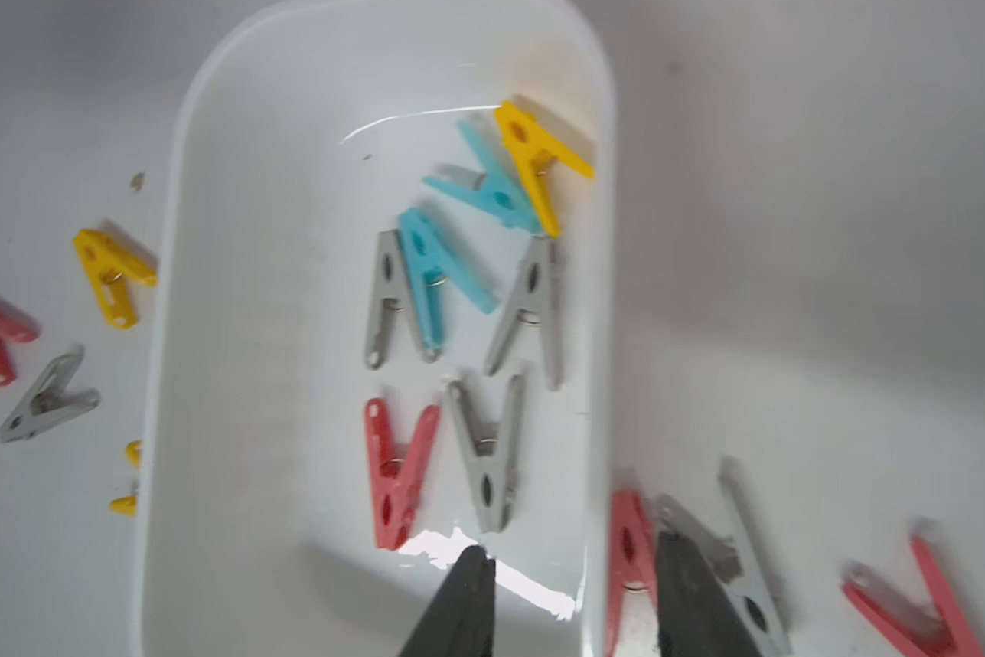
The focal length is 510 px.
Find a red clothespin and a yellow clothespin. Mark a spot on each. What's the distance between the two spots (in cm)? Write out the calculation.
Red clothespin: at (395, 473), depth: about 20.8 cm
Yellow clothespin: at (528, 138), depth: about 20.1 cm
Gap across the image: about 13.6 cm
Depth gap = 20.8 - 20.1 = 0.7 cm
Straight-line distance = sqrt(gap across the image^2 + depth gap^2) = sqrt(13.6^2 + 0.7^2) = 13.6 cm
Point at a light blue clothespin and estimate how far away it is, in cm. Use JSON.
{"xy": [431, 259], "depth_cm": 21.1}
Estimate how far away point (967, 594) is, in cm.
16.3
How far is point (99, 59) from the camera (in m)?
0.28
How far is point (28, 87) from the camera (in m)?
0.29
